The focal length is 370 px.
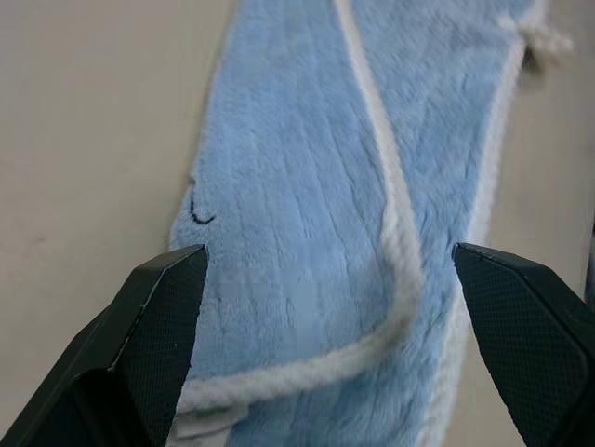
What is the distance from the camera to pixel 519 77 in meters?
0.16

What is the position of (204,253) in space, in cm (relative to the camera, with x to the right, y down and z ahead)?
(-2.5, 0.8, 10.0)

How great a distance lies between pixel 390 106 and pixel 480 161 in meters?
0.04

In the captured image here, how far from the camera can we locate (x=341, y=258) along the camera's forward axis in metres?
0.13

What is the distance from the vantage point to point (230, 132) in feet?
0.52

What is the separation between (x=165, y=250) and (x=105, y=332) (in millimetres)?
86

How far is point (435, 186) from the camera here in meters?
0.14

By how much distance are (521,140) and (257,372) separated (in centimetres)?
13.6

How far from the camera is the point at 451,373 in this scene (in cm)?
10.9

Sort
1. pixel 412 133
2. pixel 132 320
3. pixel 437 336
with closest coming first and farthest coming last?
pixel 132 320
pixel 437 336
pixel 412 133

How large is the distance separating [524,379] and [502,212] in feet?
0.27

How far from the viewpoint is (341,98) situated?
16.4 centimetres

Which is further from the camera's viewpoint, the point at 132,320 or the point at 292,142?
the point at 292,142

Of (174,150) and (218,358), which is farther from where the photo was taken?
(174,150)

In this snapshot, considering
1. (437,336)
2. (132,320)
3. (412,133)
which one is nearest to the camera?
(132,320)

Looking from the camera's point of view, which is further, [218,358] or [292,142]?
[292,142]

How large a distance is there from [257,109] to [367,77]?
0.178ft

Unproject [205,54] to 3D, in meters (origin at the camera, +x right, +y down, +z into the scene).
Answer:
(-0.050, -0.092, 0.197)

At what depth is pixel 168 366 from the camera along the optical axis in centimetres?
7.3

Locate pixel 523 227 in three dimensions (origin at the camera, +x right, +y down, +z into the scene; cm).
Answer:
(8.3, 0.1, 13.3)

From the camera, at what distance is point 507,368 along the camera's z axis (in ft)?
0.25

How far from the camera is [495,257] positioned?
84mm

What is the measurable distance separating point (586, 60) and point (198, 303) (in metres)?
0.19
